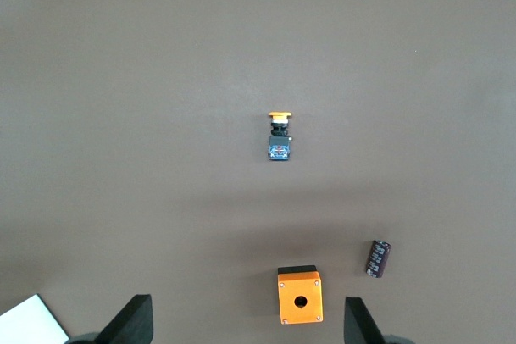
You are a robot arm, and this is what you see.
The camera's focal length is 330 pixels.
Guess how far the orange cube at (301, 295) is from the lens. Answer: 0.552 m.
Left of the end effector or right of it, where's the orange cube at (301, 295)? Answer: Right.
